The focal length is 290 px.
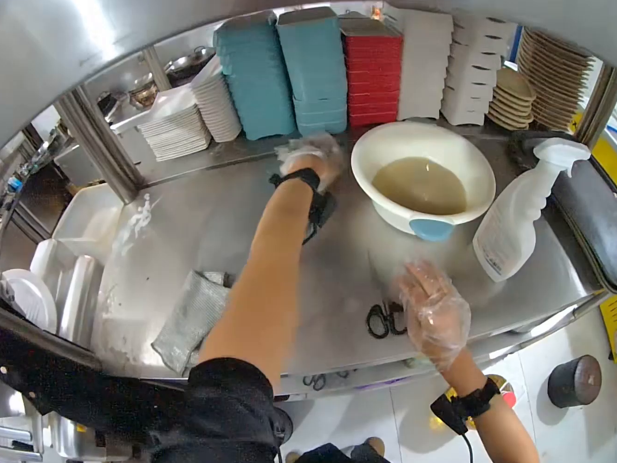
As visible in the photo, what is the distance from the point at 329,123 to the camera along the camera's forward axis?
65.9 centimetres

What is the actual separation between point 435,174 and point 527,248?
23.1 centimetres

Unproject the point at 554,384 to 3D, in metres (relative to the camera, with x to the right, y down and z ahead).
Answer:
(1.382, 0.818, 0.967)

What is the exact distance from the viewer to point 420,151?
1.710 feet

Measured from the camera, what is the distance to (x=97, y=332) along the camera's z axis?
0.428 metres

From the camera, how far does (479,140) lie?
2.188 feet

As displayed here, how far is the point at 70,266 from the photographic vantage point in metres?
0.737

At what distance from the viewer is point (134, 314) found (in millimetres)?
447

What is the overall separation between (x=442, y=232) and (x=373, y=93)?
1.321 feet

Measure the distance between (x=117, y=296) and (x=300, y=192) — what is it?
0.426 m

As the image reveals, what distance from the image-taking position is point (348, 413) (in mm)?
1153

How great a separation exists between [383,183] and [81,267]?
845 mm

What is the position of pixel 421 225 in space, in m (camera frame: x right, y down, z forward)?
(0.160, -0.011, 0.382)

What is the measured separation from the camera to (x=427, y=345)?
0.336 m

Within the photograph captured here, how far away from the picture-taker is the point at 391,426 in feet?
3.524

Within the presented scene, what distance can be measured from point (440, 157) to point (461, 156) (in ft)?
0.162

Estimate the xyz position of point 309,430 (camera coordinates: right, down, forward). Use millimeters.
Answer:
(-4, 937, 1111)
